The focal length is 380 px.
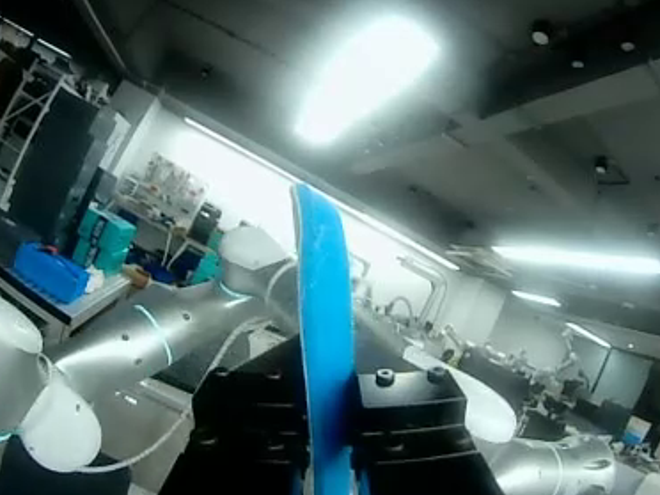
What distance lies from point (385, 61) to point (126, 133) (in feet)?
12.64

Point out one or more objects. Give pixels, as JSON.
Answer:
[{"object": "insole", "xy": [325, 357]}]

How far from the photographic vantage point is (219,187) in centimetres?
468.0

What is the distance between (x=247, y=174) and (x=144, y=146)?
147.2 centimetres

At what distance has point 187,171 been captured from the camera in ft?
15.00

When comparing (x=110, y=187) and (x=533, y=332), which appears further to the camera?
(x=533, y=332)

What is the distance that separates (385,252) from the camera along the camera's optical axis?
521.5 centimetres

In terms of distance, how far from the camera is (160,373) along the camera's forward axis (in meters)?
1.19

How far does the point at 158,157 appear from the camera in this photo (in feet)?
14.59

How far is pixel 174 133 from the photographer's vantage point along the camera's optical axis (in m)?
4.51

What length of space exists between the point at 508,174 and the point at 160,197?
403.3 centimetres

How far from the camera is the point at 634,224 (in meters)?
2.47

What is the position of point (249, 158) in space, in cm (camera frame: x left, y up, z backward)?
(106.8, 115.4, -476.8)

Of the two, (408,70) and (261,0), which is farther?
(261,0)

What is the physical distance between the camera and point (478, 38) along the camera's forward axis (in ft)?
5.63

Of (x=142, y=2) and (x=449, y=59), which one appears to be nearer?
(x=449, y=59)

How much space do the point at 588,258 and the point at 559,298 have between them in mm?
2738

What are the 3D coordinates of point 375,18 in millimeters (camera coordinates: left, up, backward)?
(-281, 1369, -1947)
